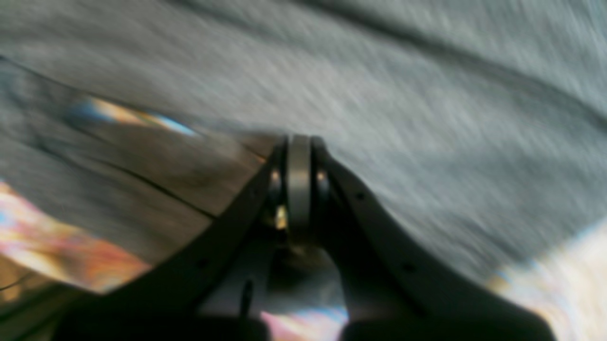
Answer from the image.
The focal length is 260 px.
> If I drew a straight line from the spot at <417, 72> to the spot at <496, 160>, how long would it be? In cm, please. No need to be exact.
approximately 7 centimeters
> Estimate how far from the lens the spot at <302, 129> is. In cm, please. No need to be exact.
approximately 15 centimeters
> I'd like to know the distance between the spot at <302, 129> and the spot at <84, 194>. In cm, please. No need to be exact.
approximately 12 centimeters
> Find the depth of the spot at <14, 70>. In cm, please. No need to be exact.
approximately 14 centimeters
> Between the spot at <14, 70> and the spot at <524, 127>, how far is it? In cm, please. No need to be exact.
approximately 29 centimeters
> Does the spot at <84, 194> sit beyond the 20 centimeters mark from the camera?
nope
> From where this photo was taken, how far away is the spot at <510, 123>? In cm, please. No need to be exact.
approximately 15 centimeters
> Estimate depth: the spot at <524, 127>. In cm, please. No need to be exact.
approximately 15 centimeters
